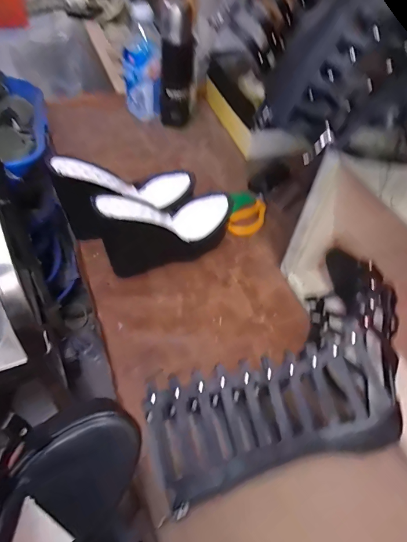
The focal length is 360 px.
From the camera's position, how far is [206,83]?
90.5 centimetres

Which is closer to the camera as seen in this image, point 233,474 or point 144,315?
point 233,474

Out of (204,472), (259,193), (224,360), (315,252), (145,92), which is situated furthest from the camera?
(145,92)

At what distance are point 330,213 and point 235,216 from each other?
19.5cm

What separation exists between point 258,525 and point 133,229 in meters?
0.37

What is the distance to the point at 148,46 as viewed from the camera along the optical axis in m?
0.76

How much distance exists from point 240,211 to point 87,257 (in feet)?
0.94

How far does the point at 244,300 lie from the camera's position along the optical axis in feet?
1.76

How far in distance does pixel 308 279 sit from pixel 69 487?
41.3 centimetres

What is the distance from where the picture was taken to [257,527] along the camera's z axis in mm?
354

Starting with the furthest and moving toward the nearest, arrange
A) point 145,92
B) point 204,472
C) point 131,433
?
point 145,92 > point 204,472 > point 131,433

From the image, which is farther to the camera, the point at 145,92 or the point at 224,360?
the point at 145,92

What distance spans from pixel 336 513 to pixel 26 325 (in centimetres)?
39.5

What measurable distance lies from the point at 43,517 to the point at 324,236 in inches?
17.99

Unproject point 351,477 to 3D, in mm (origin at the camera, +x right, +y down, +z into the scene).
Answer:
(163, 228, 390)

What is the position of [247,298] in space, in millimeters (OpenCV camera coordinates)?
(67, 42, 538)

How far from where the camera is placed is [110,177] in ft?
1.86

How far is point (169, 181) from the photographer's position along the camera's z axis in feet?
2.06

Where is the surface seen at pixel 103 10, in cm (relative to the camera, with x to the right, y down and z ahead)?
(-34.1, -88.8, 123.5)

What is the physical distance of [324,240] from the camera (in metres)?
0.53

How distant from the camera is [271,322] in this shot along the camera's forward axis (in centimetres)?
52.6

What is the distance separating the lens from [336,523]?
0.36m
